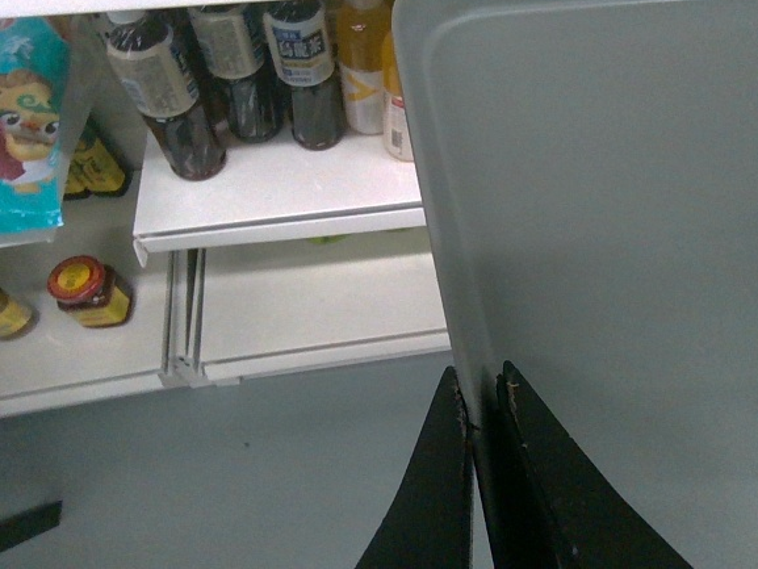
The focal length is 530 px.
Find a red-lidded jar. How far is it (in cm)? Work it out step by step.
Pixel: (86, 287)
Opposite edges: (60, 262), (121, 324)
Size in the image = √((121 − 60)² + (324 − 262)²) = 87 px
True size ≈ 11.8 cm
Depth = focal length × true size ÷ size in the image = 530 × 11.8 ÷ 87 = 71.9 cm
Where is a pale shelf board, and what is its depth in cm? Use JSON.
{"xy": [279, 191], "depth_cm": 62.5}
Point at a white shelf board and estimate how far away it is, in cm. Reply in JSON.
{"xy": [287, 306], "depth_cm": 83.9}
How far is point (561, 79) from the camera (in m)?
0.143
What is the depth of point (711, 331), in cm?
10.9
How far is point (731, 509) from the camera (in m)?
0.093
